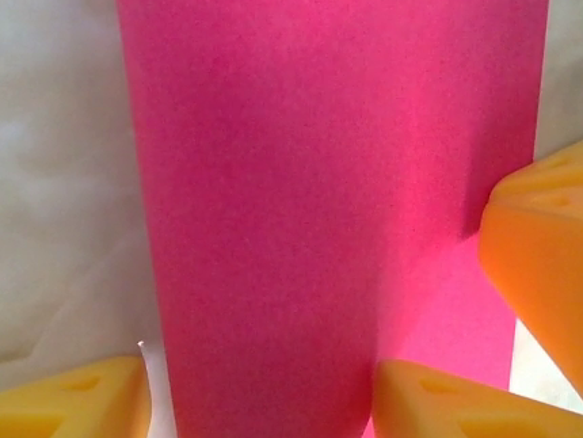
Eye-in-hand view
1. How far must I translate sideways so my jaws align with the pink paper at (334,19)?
0.011 m right
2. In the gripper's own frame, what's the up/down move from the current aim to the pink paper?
0.059 m up
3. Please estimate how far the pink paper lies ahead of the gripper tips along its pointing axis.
0.016 m
